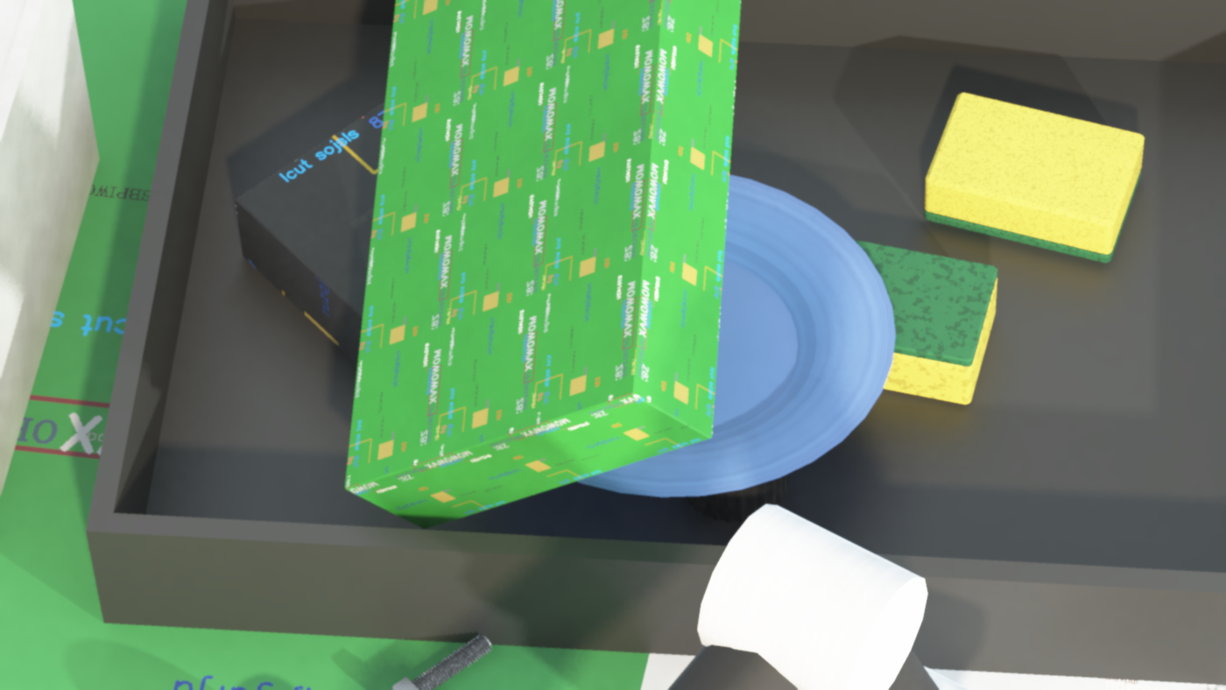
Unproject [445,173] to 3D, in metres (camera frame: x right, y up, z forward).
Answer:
(-0.080, 0.081, 2.222)

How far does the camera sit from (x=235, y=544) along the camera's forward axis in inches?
85.89

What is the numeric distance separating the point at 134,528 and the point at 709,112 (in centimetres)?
33.1

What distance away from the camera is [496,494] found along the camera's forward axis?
2.17 meters

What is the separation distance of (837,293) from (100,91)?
0.43 m

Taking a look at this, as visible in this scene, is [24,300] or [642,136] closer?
[642,136]

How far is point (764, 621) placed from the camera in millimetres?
1819

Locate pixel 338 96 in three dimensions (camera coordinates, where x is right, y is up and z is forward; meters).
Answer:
(-0.143, 0.130, 2.442)

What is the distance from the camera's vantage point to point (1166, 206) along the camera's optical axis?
2.38 meters

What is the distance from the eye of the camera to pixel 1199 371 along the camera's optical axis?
2.31 meters

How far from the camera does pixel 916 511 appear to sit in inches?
89.24

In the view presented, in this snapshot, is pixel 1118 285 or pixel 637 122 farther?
pixel 1118 285

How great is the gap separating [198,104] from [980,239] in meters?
0.40

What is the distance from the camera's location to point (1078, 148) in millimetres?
2365

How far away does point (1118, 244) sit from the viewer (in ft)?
7.76

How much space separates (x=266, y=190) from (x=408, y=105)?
0.385 ft

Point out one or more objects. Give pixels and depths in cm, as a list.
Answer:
- bolt (447,666): 220.8 cm
